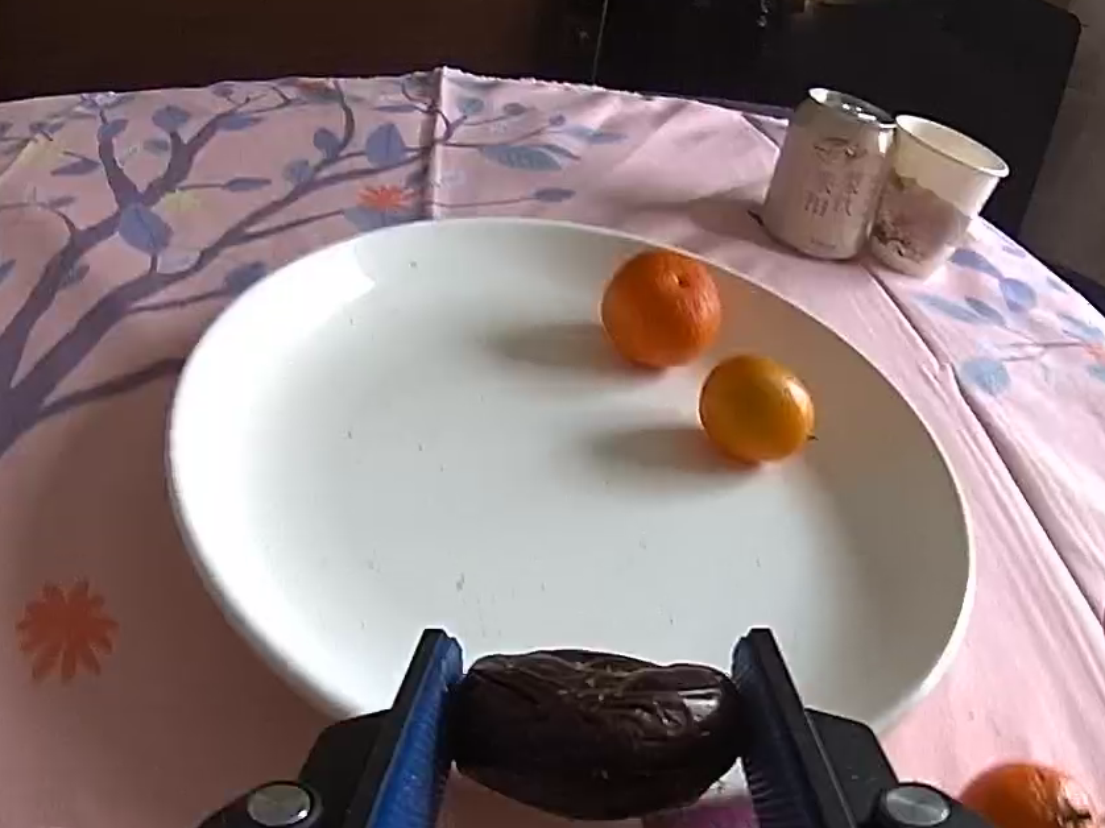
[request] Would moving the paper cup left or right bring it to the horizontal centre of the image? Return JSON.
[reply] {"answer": "left"}
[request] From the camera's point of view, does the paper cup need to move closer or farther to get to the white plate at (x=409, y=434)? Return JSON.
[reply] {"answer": "closer"}
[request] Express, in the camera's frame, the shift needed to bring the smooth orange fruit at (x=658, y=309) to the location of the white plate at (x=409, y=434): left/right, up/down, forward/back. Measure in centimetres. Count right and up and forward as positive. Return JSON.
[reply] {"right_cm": -8.5, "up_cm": -4.7, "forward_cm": -3.4}
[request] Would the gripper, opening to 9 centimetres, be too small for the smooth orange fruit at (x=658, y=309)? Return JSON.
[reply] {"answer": false}
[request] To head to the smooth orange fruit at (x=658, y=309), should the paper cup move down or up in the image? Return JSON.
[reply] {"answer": "down"}
